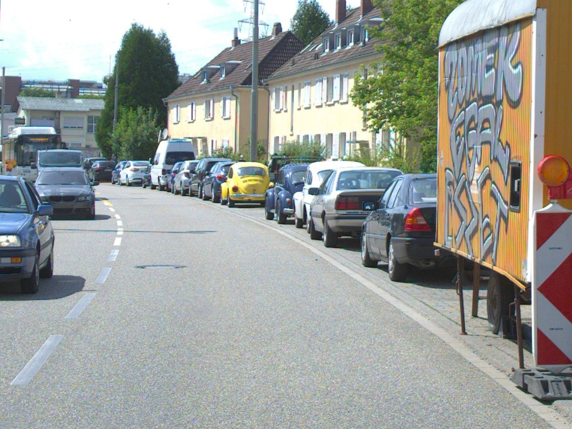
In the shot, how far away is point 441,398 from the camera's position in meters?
9.97

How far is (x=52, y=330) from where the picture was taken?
13.7 meters

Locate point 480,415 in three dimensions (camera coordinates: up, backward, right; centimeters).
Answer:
(-123, -952, 120)

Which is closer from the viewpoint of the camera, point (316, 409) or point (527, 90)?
point (316, 409)

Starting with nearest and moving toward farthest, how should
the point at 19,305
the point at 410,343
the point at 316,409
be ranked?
1. the point at 316,409
2. the point at 410,343
3. the point at 19,305

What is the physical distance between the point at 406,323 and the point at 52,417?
19.3ft

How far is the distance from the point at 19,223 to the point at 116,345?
18.6ft

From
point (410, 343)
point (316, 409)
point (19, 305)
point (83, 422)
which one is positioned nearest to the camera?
point (83, 422)

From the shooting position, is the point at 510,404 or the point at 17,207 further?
the point at 17,207

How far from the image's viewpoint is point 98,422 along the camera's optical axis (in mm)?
9010

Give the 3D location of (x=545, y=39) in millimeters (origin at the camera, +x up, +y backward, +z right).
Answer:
(1156, -10179, 1727)

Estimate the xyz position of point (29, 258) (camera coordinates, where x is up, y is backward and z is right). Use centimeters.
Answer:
(-51, -1778, -298)

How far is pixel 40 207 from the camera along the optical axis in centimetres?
1870

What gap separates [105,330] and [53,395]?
3.85 m

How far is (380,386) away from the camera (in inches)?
414

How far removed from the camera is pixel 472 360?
469 inches

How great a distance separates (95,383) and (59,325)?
148 inches

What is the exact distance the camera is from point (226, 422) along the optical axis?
29.6 ft

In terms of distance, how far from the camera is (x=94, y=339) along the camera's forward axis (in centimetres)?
1303

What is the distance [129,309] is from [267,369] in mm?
4696

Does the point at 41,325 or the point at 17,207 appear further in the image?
the point at 17,207

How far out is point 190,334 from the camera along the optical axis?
13544mm

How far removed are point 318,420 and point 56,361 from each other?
125 inches
